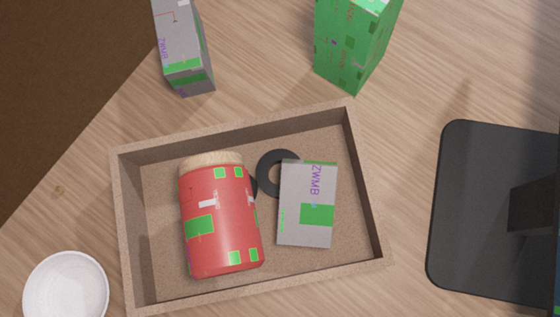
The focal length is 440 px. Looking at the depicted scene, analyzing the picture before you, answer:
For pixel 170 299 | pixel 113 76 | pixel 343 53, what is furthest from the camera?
pixel 113 76

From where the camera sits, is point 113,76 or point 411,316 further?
point 113,76

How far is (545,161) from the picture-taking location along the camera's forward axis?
1.823ft

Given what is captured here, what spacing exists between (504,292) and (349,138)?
0.858 ft

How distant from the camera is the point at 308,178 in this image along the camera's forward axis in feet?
1.69

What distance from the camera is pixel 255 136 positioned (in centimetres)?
56.8

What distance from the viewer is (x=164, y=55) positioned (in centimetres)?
54.4

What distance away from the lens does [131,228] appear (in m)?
0.52

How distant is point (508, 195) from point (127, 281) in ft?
1.54

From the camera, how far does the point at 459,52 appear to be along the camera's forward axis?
606 millimetres

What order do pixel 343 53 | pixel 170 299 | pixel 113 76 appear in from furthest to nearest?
1. pixel 113 76
2. pixel 170 299
3. pixel 343 53

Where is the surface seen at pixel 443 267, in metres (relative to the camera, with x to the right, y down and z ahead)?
(0.199, 0.133, 0.535)

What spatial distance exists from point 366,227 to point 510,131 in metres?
0.23

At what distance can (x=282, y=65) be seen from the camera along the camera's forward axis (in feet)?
2.03

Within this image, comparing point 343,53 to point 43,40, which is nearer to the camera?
point 343,53

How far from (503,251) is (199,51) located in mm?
446

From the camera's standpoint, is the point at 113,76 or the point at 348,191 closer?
the point at 348,191

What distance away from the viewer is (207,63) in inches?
22.96

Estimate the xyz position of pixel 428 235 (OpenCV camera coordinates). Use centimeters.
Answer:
(18.6, 9.6, 54.9)

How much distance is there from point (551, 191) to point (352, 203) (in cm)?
22.0

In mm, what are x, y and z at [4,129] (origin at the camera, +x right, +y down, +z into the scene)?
(-1030, -108, 1644)

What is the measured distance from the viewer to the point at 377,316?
537 mm

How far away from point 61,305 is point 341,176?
0.40m
